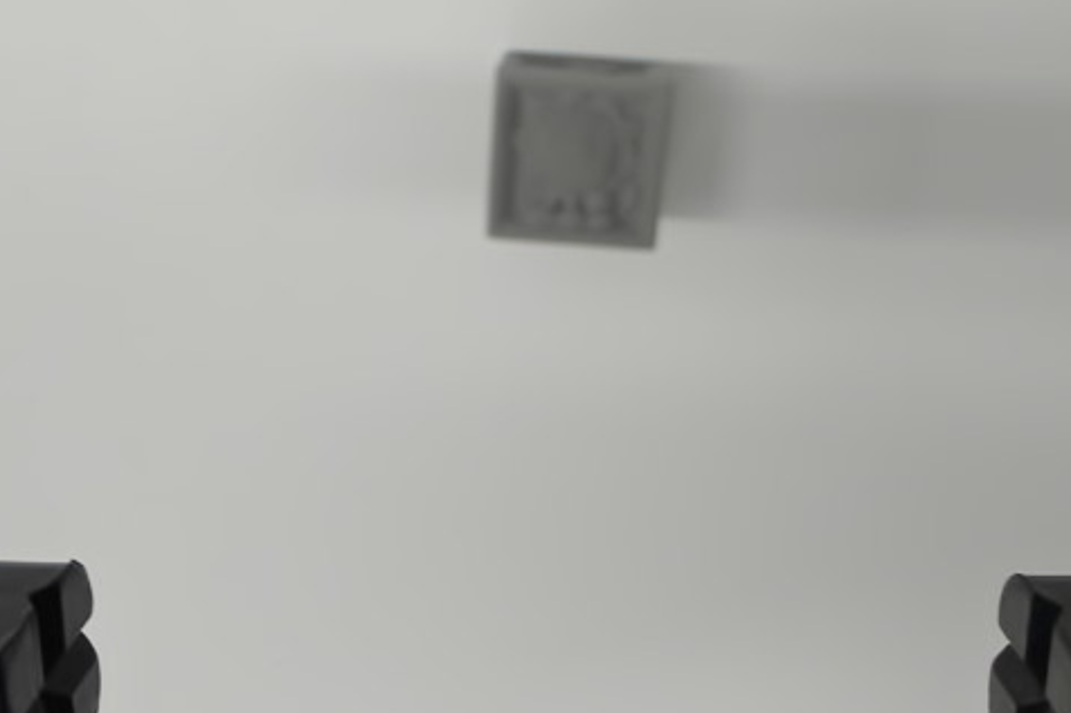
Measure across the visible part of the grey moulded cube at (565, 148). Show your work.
Physical size ≈ 5.3 cm
Edge pixels: (492, 143), (665, 156)
Apparent size = √((665 - 492)² + (156 - 143)²) = 173 px
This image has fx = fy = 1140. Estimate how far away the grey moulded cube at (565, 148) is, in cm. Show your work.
Depth = focal length × physical size / apparent size = 1140 × 5.3 / 173 = 34.9 cm
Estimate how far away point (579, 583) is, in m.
0.454
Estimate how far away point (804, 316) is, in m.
0.420
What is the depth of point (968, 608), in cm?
45.4
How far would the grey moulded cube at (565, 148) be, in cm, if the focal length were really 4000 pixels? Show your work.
Depth = focal length × physical size / apparent size = 4000 × 5.3 / 173 = 122.5 cm
